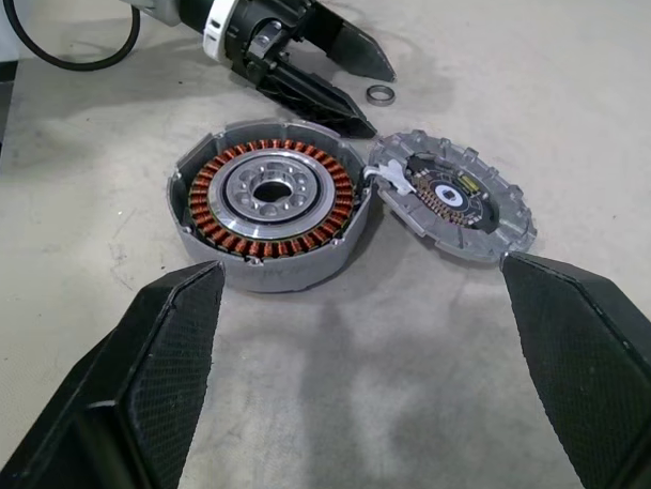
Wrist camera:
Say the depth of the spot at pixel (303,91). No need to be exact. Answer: 0.25 m.
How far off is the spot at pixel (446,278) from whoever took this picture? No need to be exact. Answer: 0.20 m.
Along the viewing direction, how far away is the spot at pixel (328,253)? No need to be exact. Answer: 0.18 m.
